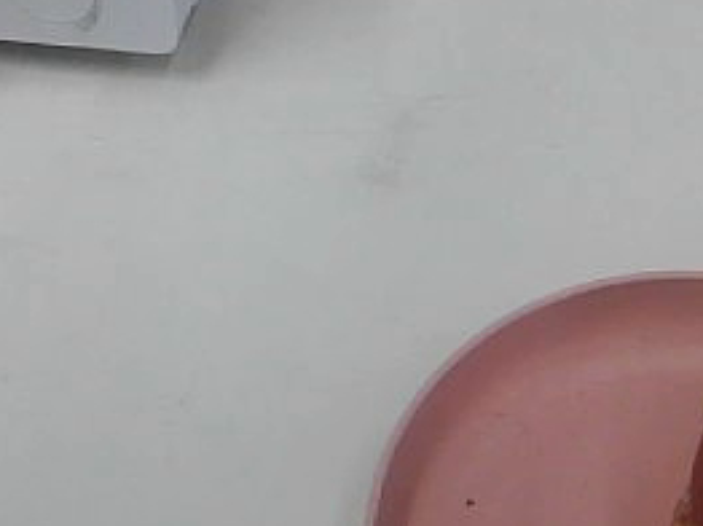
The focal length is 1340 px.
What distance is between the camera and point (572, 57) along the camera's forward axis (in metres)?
0.55

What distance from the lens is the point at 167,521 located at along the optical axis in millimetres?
396

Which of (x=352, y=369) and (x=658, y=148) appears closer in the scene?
(x=352, y=369)

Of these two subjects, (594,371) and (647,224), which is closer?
(594,371)

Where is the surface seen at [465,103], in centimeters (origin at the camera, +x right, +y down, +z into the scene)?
(4.5, -6.2, 52.6)

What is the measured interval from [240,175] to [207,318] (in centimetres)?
7.0

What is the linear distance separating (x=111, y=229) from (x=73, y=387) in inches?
2.83

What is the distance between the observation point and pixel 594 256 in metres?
0.47

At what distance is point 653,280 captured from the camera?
0.42 meters

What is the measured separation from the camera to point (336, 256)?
18.48 inches

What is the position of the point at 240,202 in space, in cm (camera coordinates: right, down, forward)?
(-4.1, -2.2, 48.9)

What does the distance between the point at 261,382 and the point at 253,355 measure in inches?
0.46

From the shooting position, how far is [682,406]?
414mm

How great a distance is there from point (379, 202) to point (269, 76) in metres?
0.09

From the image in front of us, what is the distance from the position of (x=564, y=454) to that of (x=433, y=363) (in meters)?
0.06

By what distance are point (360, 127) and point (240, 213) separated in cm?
6.4

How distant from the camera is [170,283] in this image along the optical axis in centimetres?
46.1

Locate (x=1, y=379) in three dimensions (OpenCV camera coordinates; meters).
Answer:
(-0.114, 0.038, 0.433)

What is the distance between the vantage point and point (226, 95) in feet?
1.74

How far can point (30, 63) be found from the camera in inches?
21.45
